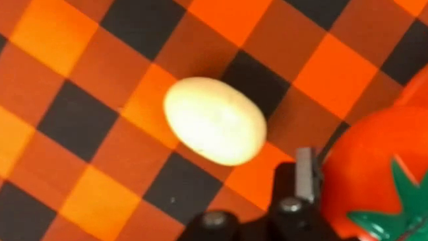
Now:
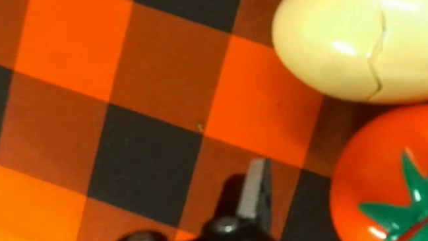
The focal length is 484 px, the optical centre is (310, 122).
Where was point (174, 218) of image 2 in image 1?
[87, 157]
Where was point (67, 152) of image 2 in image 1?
[29, 99]
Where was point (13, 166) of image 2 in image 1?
out of view
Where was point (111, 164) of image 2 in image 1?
[56, 114]
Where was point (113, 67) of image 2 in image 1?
[75, 57]
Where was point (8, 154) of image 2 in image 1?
out of view
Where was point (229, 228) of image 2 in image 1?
on the gripper
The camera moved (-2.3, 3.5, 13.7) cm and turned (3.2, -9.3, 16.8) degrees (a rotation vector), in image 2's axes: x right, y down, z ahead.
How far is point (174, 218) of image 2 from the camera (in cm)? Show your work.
Same point in image 1: (87, 157)
Lens distortion: small
Without the rotation = (87, 157) rotated by (-3.2, 9.3, -16.8) degrees = (196, 230)
Shift in x = 196 - 174 = 22 px
Pixels from centre = 196 - 310 = -114 px
Depth = (focal length · move right - pixels from centre · move ahead) / shift = (484 · (-2.3) - (-114) · 13.7) / 22 = (-1113.2 - (-1561.8)) / 22 = 448.6 / 22 = 20.4 cm
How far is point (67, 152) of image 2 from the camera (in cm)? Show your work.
Same point in image 1: (29, 99)
Lens distortion: small
Without the rotation = (29, 99) rotated by (-3.2, 9.3, -16.8) degrees = (133, 192)
Shift in x = 133 - 67 = 66 px
Pixels from centre = 133 - 310 = -177 px
Depth = (focal length · move right - pixels from centre · move ahead) / shift = (484 · (-2.3) - (-177) · 13.7) / 66 = (-1113.2 - (-2424.9)) / 66 = 1311.7 / 66 = 19.9 cm
